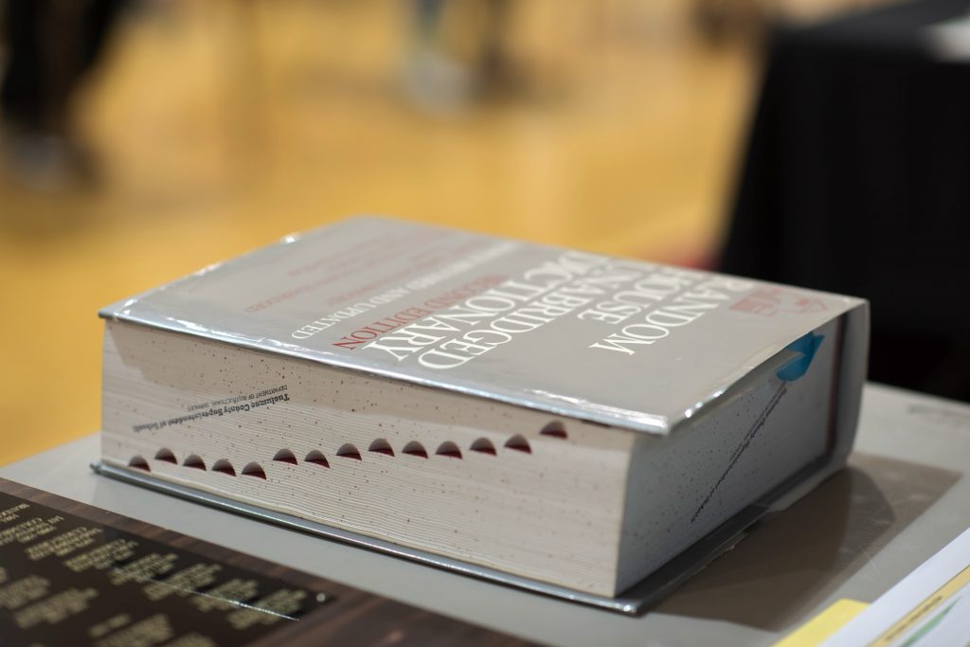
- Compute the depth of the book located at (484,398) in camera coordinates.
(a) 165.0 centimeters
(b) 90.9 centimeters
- b
